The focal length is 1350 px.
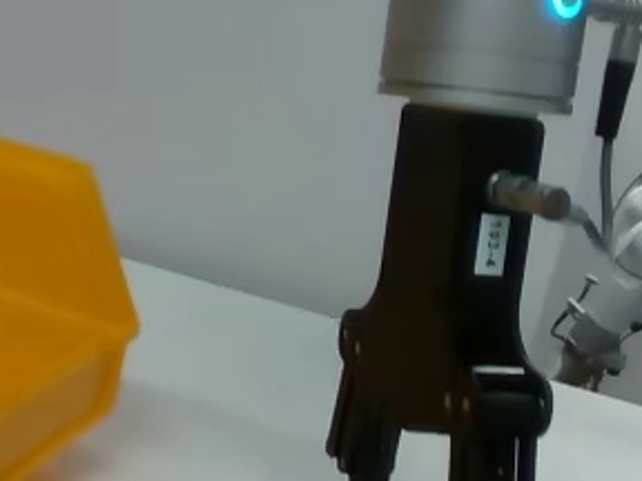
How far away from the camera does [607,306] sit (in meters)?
2.039

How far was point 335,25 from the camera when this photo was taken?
828 mm

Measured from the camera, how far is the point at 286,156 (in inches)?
33.47

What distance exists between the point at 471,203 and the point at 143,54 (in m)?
0.478

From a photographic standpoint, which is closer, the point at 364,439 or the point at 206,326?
the point at 364,439

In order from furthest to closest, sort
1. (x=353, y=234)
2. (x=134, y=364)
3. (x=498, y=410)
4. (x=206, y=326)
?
(x=353, y=234) → (x=206, y=326) → (x=134, y=364) → (x=498, y=410)

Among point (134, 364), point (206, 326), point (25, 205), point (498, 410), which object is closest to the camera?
point (498, 410)

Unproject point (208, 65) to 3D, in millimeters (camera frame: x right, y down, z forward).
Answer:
(-70, -110, 843)

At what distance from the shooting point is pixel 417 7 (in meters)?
0.392

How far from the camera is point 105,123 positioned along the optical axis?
860 millimetres

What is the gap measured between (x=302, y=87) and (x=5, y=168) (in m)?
0.335

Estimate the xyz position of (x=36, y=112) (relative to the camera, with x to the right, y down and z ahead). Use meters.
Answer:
(-0.183, -0.083, 0.864)

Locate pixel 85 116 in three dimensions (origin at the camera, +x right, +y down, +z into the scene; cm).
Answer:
(-15.1, -8.0, 86.1)

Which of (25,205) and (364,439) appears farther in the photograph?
(25,205)

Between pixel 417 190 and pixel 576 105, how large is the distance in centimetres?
43.8

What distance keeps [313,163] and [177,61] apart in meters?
0.107

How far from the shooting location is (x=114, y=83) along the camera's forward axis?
85.4cm

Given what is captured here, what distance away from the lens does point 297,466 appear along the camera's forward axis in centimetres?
60.0

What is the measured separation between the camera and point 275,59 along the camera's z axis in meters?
0.837

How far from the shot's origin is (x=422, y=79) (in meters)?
0.391

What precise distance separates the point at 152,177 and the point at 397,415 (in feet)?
1.517

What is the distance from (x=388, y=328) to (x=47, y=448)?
13.7 centimetres

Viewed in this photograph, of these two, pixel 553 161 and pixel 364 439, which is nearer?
pixel 364 439
